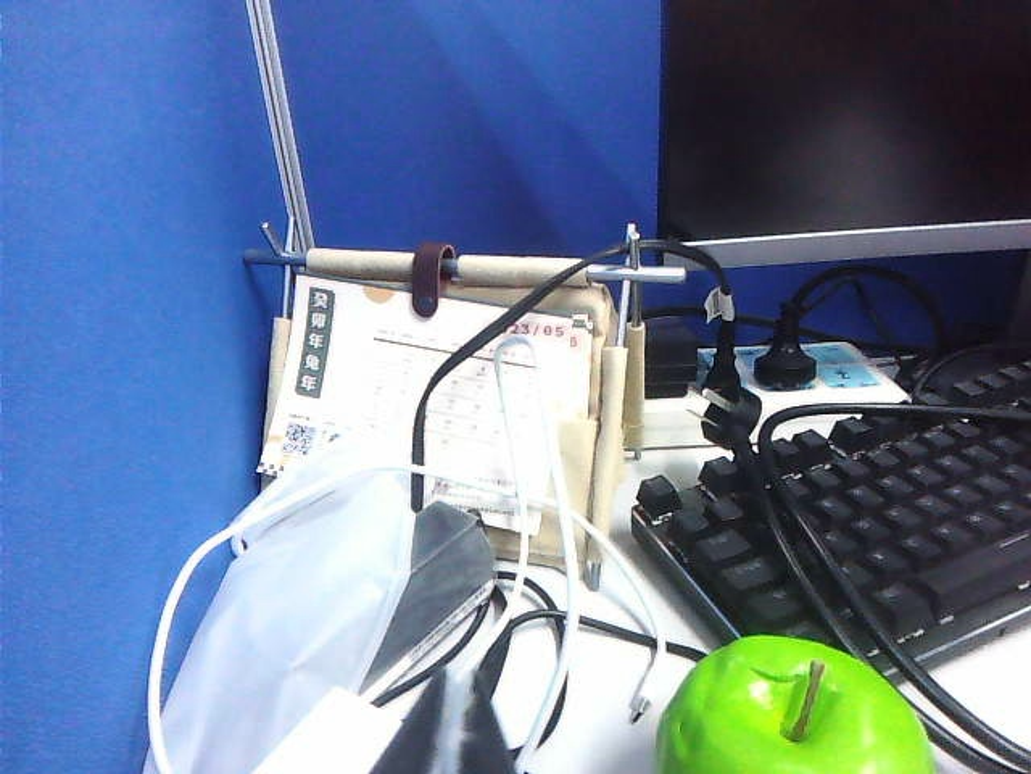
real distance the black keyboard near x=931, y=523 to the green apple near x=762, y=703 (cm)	17.0
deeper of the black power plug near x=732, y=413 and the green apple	black power plug
